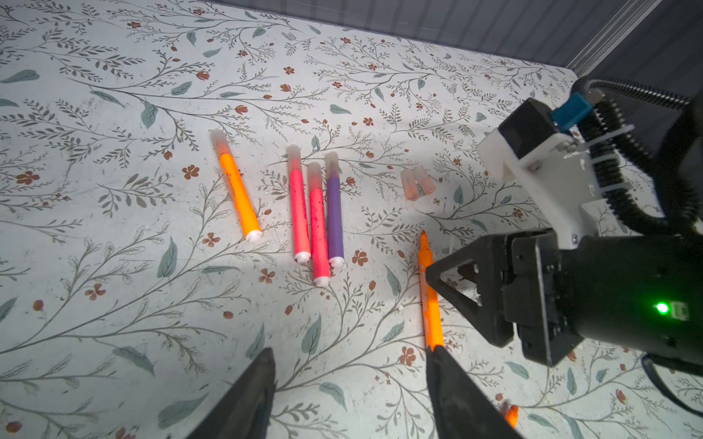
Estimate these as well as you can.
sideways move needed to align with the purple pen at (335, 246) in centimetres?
left: 1.4 cm

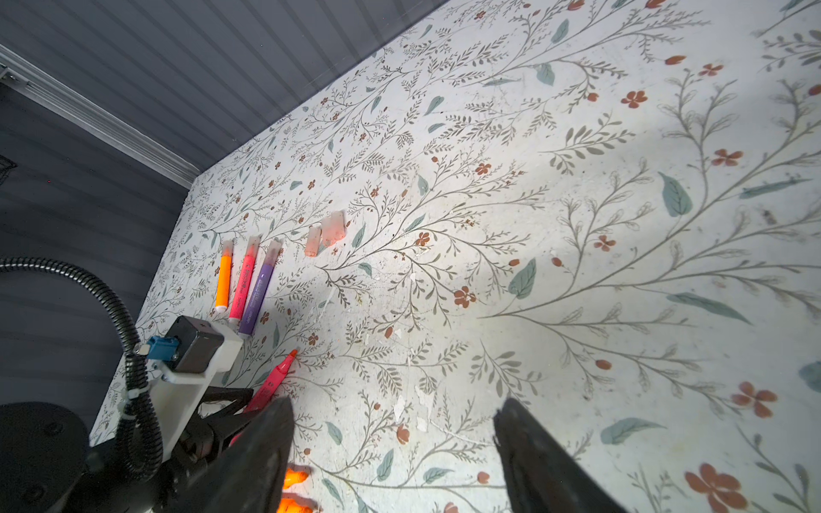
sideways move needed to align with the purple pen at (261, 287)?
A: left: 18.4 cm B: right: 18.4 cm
A

